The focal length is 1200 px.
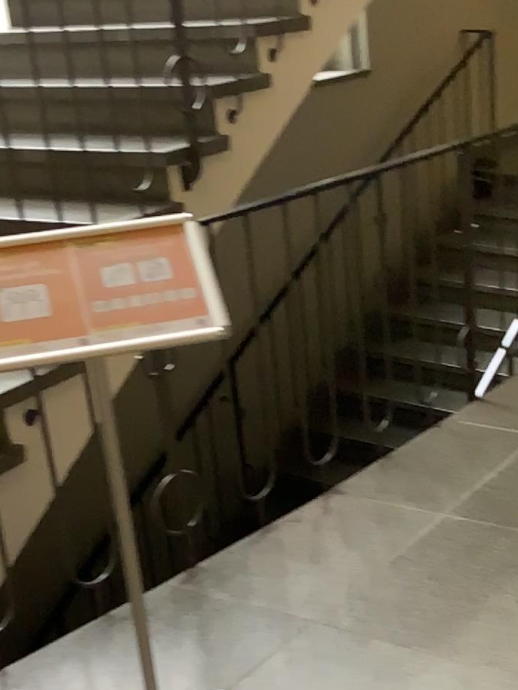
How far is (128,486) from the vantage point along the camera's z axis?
3.09 meters

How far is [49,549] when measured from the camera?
10.9ft

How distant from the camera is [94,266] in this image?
7.12ft

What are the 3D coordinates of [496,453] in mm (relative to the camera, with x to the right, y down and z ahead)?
(753, 340, 3749)

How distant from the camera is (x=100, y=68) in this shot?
475cm

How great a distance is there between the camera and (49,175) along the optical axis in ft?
14.1

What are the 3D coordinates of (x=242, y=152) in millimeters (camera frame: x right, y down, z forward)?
(-54, -654, 4210)

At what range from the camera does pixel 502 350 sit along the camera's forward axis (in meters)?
4.50

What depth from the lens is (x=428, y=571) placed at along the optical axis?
10.0 feet

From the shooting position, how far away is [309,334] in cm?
362

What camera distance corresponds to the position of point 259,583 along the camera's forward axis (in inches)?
122
